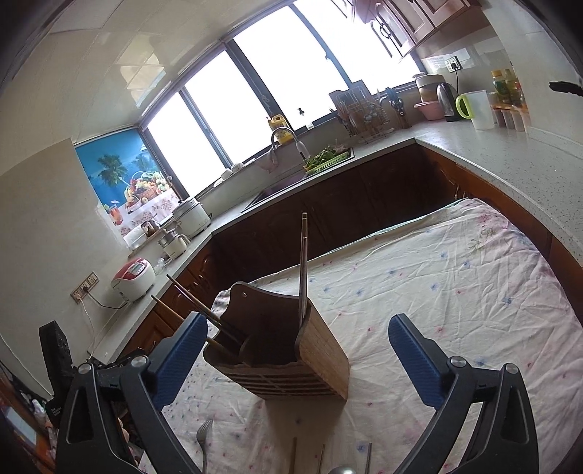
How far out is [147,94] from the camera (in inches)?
57.44

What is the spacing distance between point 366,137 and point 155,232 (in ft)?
5.921

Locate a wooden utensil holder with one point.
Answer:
(291, 353)

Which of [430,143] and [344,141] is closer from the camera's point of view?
[430,143]

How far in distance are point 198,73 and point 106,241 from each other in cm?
173.0

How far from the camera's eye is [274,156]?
1.656 meters

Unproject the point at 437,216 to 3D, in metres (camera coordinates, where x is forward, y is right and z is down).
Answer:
(0.431, 0.317, -0.076)

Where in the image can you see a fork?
[202,440]

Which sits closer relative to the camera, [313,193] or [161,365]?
[161,365]

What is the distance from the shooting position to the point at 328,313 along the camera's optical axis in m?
0.400

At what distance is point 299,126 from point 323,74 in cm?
50.7

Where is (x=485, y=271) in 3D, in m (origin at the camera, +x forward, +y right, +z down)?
(0.265, 0.303, 0.033)

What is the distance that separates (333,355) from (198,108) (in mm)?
2347

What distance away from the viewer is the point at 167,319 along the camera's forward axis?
1.029 m

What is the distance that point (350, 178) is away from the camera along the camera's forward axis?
1.129 metres

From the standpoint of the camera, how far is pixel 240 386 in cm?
34.6

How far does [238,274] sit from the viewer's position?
1.661 meters

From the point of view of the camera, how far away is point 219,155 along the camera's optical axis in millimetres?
1956

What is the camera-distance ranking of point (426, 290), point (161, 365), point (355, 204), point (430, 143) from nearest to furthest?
point (161, 365) → point (426, 290) → point (430, 143) → point (355, 204)
